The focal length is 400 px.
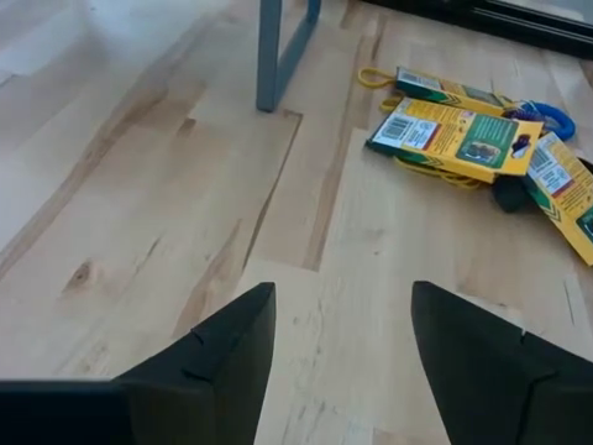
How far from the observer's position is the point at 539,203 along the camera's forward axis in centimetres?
28.4

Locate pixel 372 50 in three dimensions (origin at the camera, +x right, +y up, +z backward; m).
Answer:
(0.084, 0.190, -0.439)

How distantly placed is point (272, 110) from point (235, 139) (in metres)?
0.05

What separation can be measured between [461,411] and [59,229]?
9.38 inches

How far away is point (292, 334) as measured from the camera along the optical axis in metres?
0.22

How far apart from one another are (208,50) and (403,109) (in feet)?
0.65

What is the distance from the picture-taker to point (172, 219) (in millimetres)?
255

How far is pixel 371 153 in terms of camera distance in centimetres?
32.3

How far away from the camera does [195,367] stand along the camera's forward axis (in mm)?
61

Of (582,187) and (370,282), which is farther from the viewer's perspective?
(582,187)

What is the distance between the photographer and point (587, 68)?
49.2cm

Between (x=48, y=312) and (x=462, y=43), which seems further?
(x=462, y=43)

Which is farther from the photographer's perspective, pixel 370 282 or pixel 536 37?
pixel 536 37

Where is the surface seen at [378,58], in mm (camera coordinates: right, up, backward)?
(89, 176, -429)

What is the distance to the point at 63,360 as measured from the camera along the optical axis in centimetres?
19.3

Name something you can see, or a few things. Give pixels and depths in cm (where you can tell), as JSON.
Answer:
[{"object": "yellowish rubber band", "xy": [374, 77]}, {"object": "blue ring", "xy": [551, 120]}, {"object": "cardboard boxes", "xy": [458, 134], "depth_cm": 30.8}, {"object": "outermost box", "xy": [589, 210], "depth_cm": 28.4}]

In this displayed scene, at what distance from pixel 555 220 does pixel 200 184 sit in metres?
0.25

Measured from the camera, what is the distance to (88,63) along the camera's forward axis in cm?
35.0
